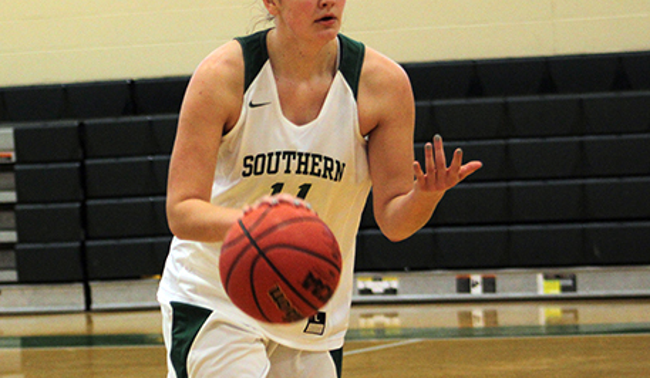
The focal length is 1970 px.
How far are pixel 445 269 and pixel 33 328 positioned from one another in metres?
3.20

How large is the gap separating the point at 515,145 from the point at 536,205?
19.0 inches

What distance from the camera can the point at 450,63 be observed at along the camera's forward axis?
1544cm

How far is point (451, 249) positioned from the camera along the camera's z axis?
49.8 ft

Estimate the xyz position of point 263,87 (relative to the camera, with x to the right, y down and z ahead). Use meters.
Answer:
(-0.14, -0.24, 4.59)

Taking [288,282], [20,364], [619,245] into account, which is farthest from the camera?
[619,245]

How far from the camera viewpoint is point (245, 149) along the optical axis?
458 centimetres

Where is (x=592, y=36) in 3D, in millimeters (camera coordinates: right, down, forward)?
(2107, -1205, 15583)

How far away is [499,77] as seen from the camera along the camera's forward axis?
604 inches

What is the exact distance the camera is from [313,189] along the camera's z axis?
4.67m

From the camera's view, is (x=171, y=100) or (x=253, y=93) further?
(x=171, y=100)

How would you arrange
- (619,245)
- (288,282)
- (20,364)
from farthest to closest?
(619,245), (20,364), (288,282)

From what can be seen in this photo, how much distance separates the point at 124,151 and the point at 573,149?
143 inches

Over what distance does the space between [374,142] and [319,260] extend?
0.91 meters

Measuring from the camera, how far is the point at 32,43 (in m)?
16.8

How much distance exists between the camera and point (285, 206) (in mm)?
3926

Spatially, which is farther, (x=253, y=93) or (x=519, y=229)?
(x=519, y=229)

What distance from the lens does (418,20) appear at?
1600 cm

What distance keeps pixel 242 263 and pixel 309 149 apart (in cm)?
73

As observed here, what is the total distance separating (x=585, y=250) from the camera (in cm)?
1496

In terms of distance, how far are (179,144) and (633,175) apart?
10.9m

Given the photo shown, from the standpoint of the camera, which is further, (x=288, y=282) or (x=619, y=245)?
(x=619, y=245)

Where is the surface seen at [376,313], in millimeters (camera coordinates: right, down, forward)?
(386, 938, 14892)
